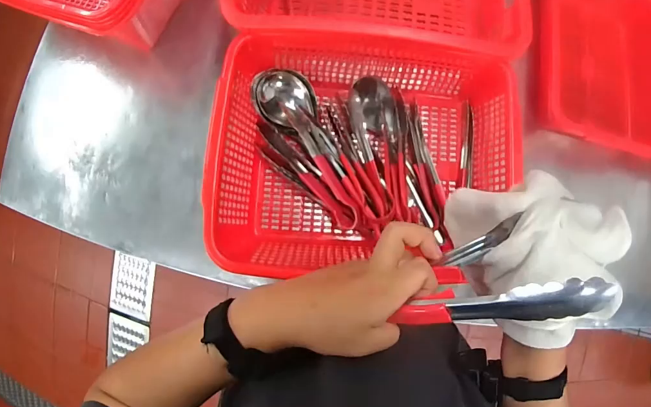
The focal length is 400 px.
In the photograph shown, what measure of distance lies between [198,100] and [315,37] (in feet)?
0.798

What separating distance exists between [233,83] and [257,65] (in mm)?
150

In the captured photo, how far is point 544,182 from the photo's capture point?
0.312m

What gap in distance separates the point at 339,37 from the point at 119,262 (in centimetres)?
133.0

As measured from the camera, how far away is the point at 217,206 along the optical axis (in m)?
0.517

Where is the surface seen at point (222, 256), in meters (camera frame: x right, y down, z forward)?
(-0.136, 0.069, 0.504)

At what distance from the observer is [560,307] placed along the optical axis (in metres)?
0.221

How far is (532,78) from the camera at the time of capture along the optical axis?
0.660 meters

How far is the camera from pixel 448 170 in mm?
630

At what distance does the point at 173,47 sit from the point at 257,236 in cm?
38.3

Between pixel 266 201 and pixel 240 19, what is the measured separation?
28.1cm

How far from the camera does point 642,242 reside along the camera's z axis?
25.87 inches

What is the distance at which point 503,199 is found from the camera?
1.080 feet

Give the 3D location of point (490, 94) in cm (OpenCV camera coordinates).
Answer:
(25.6, -17.1, 56.5)

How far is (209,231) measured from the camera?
1.648 ft

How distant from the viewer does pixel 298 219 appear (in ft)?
2.067

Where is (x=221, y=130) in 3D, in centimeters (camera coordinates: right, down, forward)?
(-14.2, -9.4, 51.4)
